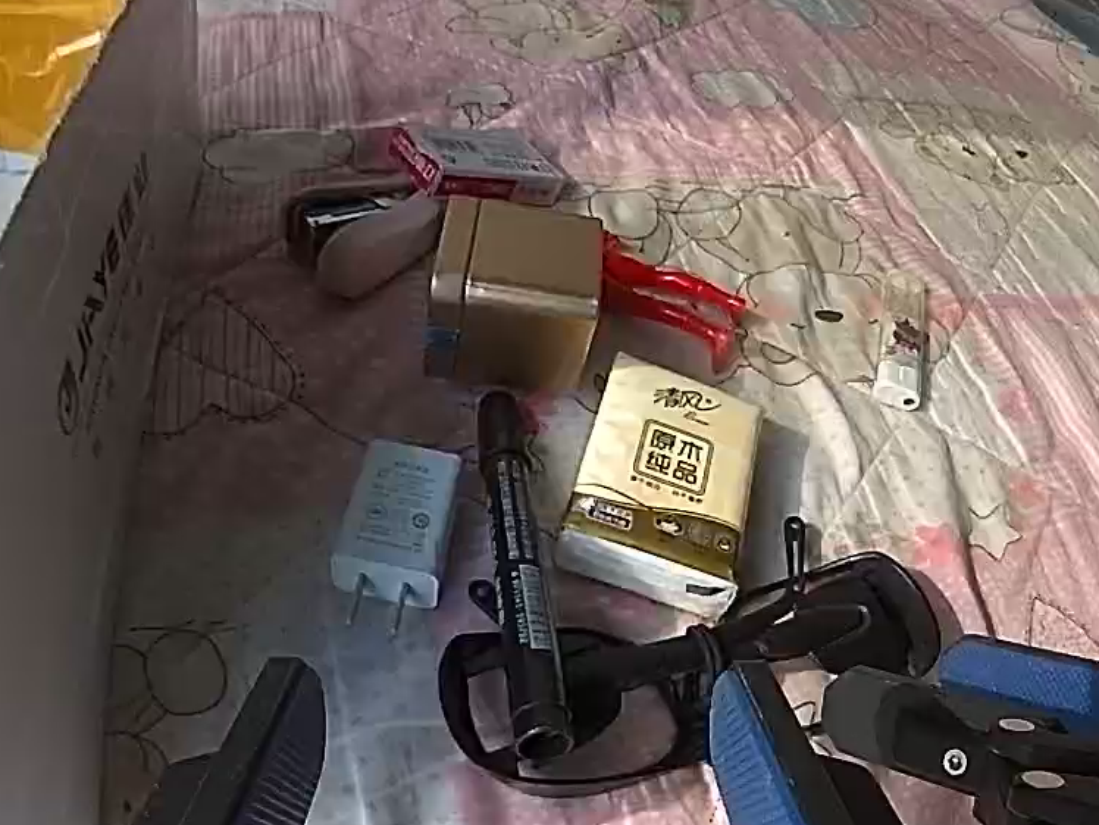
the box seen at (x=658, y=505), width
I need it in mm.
52 millimeters

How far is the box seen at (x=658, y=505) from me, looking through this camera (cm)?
26.3 centimeters

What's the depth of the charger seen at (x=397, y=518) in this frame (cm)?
25.5 centimeters

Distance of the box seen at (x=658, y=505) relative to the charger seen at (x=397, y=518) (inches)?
3.0 inches

